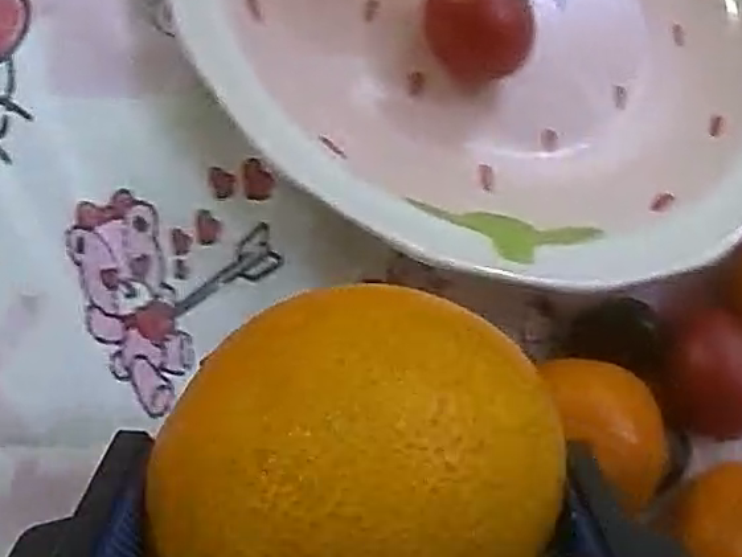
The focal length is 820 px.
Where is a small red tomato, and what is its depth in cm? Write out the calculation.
Pixel: (479, 16)
Endpoints: (423, 23), (535, 23)
Apparent size = 535 - 423 = 112 px
True size ≈ 3.0 cm
Depth = focal length * true size / apparent size = 820 * 3.0 / 112 = 22.0 cm
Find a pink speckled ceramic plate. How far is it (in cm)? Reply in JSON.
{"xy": [648, 128], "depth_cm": 23.3}
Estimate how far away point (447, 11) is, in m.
0.212
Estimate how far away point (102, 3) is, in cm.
20.2
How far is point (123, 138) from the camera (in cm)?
19.5
